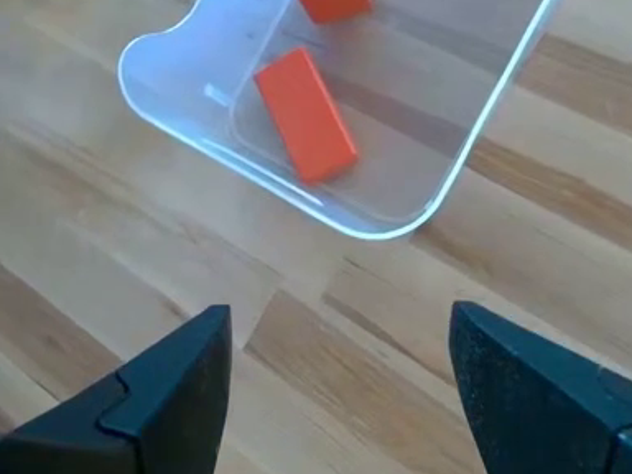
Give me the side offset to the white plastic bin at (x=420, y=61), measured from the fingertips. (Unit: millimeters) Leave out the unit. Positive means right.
51
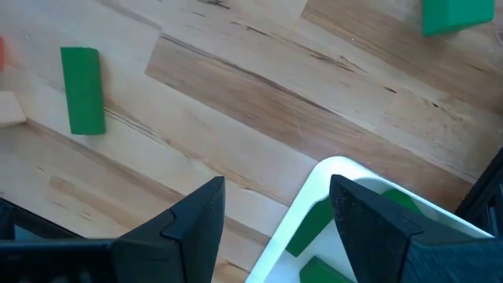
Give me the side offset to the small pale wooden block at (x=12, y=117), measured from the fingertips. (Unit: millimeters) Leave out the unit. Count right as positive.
-235
